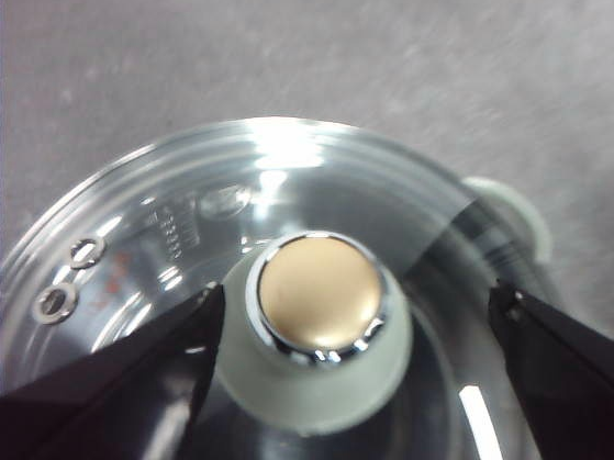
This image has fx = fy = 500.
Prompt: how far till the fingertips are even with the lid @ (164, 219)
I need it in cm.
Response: About 11.0cm

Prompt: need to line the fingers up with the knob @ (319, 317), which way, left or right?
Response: Left

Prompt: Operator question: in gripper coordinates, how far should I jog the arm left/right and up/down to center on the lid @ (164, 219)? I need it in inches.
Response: 3.7in left, then 0.9in down

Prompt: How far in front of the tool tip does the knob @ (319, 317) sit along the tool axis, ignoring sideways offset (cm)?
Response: About 1.8cm

